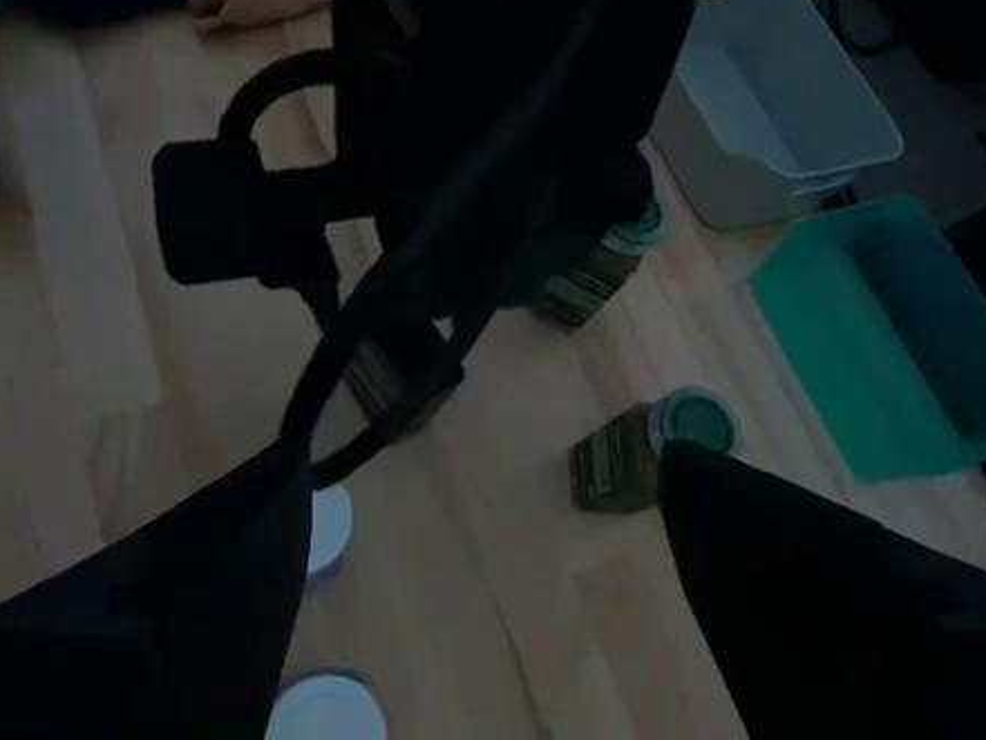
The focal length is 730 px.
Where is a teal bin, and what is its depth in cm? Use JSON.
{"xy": [913, 370], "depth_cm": 54.5}
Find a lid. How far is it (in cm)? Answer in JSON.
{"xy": [327, 707], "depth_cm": 26.2}
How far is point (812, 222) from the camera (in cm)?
51.0
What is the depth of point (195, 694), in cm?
6.4
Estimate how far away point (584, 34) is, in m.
0.152
